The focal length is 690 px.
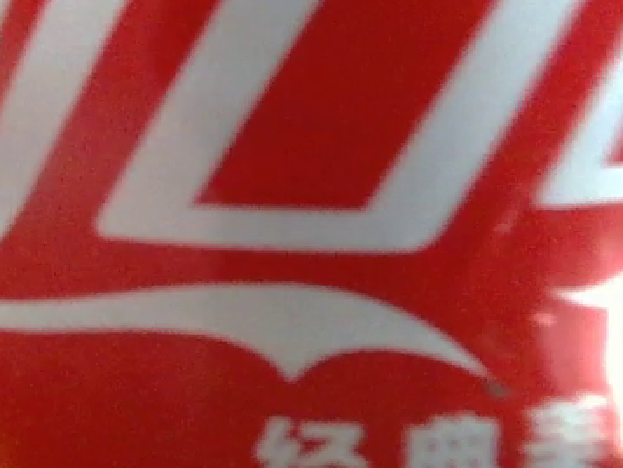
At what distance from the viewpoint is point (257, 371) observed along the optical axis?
0.165 feet

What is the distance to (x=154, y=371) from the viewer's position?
50mm

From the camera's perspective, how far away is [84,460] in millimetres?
52

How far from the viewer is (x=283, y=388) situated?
0.05 meters

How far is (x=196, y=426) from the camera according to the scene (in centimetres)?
5.1
